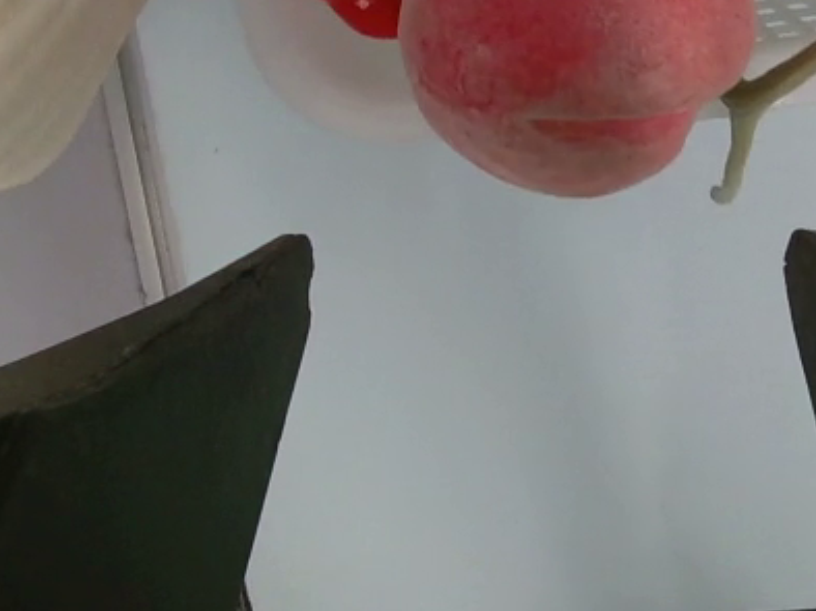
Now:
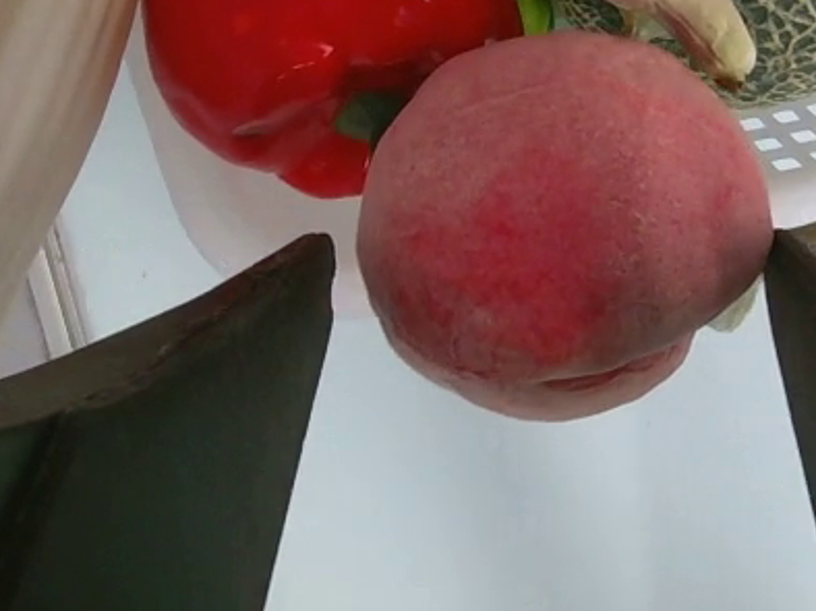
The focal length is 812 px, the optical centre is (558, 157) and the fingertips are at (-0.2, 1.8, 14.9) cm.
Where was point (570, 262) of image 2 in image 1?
[559, 10]
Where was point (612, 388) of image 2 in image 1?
[596, 148]
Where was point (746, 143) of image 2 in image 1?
out of view
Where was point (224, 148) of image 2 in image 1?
out of view
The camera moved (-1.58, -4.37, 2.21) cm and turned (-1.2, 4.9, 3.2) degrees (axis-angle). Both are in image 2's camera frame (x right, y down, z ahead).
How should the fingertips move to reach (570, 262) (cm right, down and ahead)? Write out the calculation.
Same point in image 1: (559, 10)
Lens distortion: small
Without the rotation = (559, 10) rotated by (1.2, -4.9, -3.2) degrees = (481, -6)
Disparity in y = -6 − 262 = -268 px
Pixels from centre = -6 − 157 = -163 px
Depth = (focal length × move down − pixels from centre × move ahead) ÷ disparity = (812 × (-4.37) − (-163) × 2.21) ÷ (-268) = (-3548.44 − (-360.23)) ÷ (-268) = -3188.21 ÷ (-268) = 11.9 cm
Right of the camera = (x − centre x) × depth ÷ focal length = (570 − 558) × 11.9 ÷ 812 = 0.2 cm
Down from the camera = (y − centre y) × depth ÷ focal length = (262 − 157) × 11.9 ÷ 812 = 1.5 cm
Offset = (right, down, depth) − fingertips = (0.2, 1.5, 11.9) − (-0.2, 1.8, 14.9) = (0.4, -0.3, -3.0) cm
Would closing now pinch that exact spot? no
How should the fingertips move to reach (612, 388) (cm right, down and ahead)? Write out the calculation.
Same point in image 1: (596, 148)
Lens distortion: small
Without the rotation = (596, 148) rotated by (1.2, -4.9, -3.2) degrees = (526, 131)
Disparity in y = 131 − 388 = -257 px
Pixels from centre = 131 − 157 = -26 px
Depth = (focal length × move down − pixels from centre × move ahead) ÷ disparity = (812 × (-4.37) − (-26) × 2.21) ÷ (-257) = (-3548.44 − (-57.46)) ÷ (-257) = -3490.98 ÷ (-257) = 13.6 cm
Right of the camera = (x − centre x) × depth ÷ focal length = (612 − 558) × 13.6 ÷ 812 = 0.9 cm
Down from the camera = (y − centre y) × depth ÷ focal length = (388 − 157) × 13.6 ÷ 812 = 3.9 cm
Offset = (right, down, depth) − fingertips = (0.9, 3.9, 13.6) − (-0.2, 1.8, 14.9) = (1.1, 2.1, -1.3) cm
Would closing now pinch that exact spot? yes
